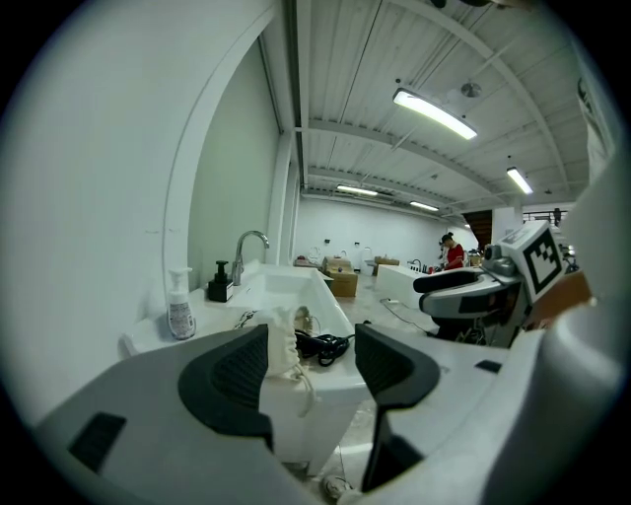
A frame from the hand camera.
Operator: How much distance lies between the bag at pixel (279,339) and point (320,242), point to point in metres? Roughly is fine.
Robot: 4.3
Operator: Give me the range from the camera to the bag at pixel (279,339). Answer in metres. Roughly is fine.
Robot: 0.2
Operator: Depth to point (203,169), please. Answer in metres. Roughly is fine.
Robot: 0.5
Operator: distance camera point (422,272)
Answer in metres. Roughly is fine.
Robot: 3.0
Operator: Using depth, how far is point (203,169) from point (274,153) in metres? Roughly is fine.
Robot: 1.6
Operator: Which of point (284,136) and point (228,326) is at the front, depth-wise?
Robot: point (228,326)
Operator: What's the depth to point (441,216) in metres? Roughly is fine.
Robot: 4.4
